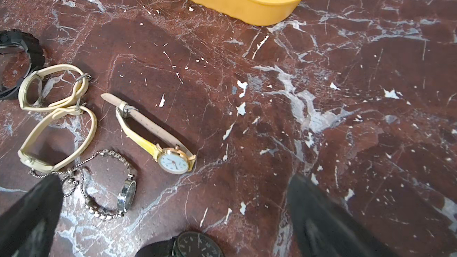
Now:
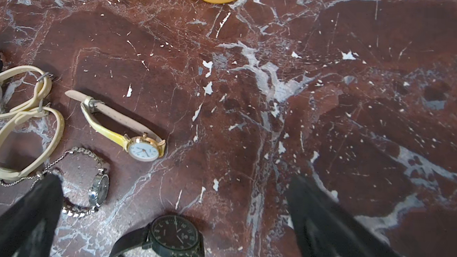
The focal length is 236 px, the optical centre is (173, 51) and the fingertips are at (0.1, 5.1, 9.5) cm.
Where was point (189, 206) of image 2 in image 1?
[214, 226]
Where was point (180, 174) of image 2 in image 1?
[207, 192]
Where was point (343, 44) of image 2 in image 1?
[386, 81]
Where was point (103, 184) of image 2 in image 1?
[131, 190]
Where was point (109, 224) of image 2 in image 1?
[133, 231]
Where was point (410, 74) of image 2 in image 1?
out of view
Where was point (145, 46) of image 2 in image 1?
[181, 59]
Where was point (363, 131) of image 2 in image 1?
[404, 176]
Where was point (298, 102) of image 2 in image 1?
[334, 135]
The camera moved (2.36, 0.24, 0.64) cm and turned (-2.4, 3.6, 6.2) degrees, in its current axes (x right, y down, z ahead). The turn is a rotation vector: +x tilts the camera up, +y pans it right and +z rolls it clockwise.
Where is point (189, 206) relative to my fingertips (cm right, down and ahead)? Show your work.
Same point in image 1: (214, 226)
Lens distortion: small
Corrected for the turn = (214, 226) rotated by (2.4, -3.6, -6.2) degrees = (215, 205)
Shift in x = 215 - 189 = 26 px
Pixels from centre = 215 - 173 = 42 px
Depth = (focal length * move right - pixels from centre * move ahead) / shift = (236 * 2.36 - 42 * 0.64) / 26 = (556.96 - 26.88) / 26 = 530.08 / 26 = 20.4 cm
Right of the camera ~ 1.4 cm
Down from the camera ~ 12.5 cm
From the fingertips = (right, down, depth) - fingertips = (1.4, 12.5, 20.4) - (0.1, 5.1, 9.5) = (1.3, 7.4, 10.9) cm
Is that point where the fingertips would close? no
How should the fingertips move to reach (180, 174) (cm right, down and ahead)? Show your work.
Same point in image 1: (207, 192)
Lens distortion: small
Corrected for the turn = (207, 192) rotated by (2.4, -3.6, -6.2) degrees = (205, 174)
Shift in x = 205 - 180 = 25 px
Pixels from centre = 205 - 173 = 32 px
Depth = (focal length * move right - pixels from centre * move ahead) / shift = (236 * 2.36 - 32 * 0.64) / 25 = (556.96 - 20.48) / 25 = 536.48 / 25 = 21.5 cm
Right of the camera ~ 0.7 cm
Down from the camera ~ 10.4 cm
From the fingertips = (right, down, depth) - fingertips = (0.7, 10.4, 21.5) - (0.1, 5.1, 9.5) = (0.6, 5.3, 12.0) cm
Is that point where the fingertips would close? no
